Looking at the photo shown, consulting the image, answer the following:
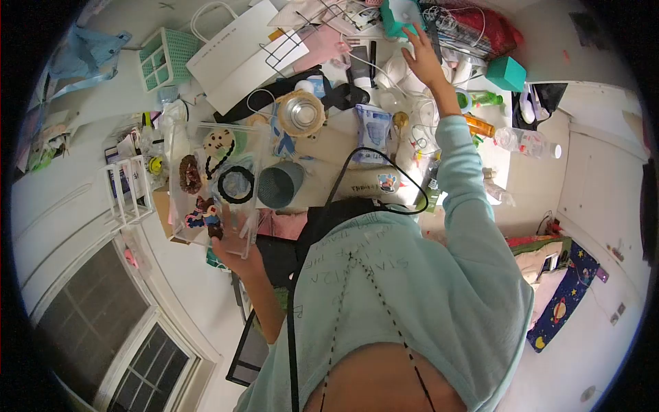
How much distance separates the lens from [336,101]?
44.6cm

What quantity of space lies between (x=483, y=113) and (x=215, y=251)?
2.252ft

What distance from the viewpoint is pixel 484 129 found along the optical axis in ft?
1.394

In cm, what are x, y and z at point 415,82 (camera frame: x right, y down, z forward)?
(19.8, -31.3, 41.5)

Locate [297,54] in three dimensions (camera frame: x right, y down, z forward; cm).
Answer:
(-8.3, -36.3, 38.0)

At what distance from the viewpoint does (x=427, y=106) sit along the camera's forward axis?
0.434m

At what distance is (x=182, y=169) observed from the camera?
0.275 meters

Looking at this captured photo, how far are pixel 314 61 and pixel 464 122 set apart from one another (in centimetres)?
35.7

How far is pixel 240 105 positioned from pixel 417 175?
19.37 inches

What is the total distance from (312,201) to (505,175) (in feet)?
1.913

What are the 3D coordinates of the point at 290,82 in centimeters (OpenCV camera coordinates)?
(-10.4, -30.9, 43.0)

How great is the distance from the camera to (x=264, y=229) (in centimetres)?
131.6

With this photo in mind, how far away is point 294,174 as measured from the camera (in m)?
0.528

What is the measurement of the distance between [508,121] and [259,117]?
0.687 m

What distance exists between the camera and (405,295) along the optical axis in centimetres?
19.8

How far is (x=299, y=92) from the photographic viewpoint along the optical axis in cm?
34.5

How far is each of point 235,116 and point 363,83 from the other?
33.2 cm

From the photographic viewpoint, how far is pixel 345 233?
40.1 centimetres
